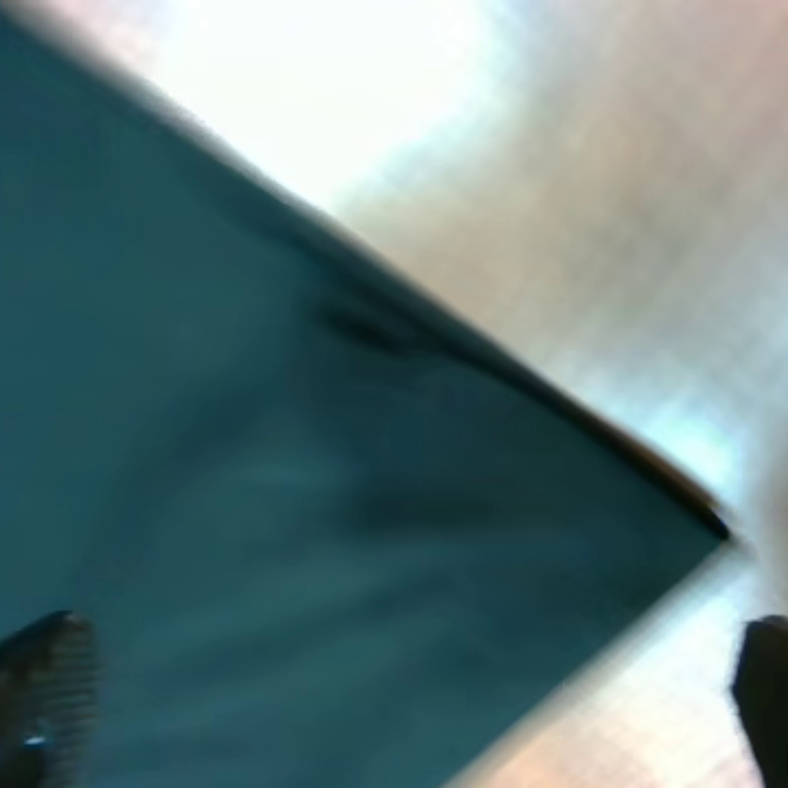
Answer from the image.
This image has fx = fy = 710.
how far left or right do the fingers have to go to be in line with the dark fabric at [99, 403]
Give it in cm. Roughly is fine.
9 centimeters left

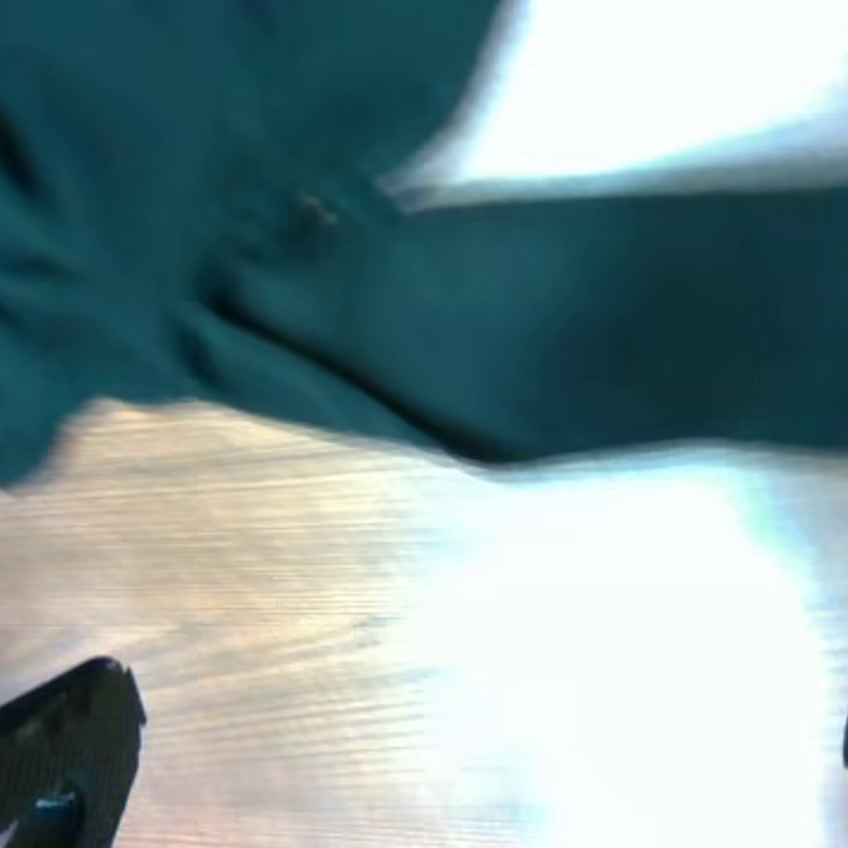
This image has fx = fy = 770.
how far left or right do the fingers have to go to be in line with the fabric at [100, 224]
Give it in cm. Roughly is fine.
17 centimeters left

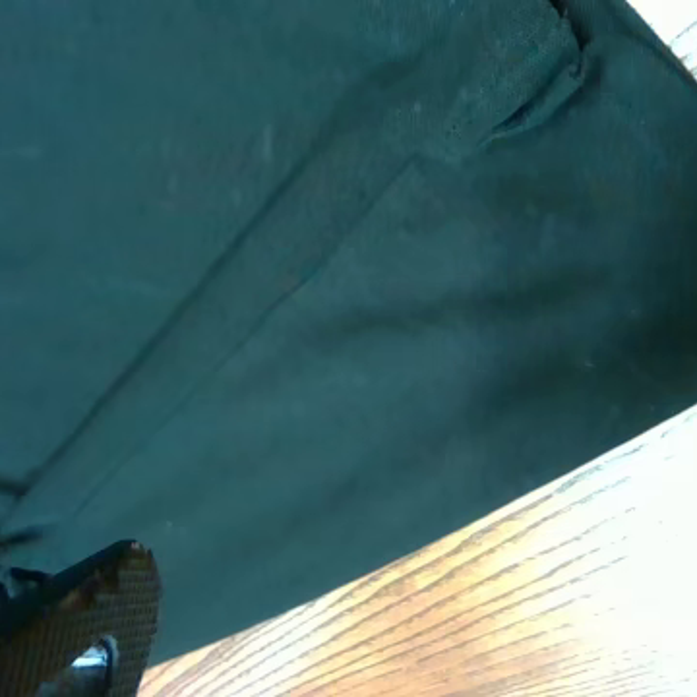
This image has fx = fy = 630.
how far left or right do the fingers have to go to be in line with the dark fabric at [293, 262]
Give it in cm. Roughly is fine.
5 centimeters left

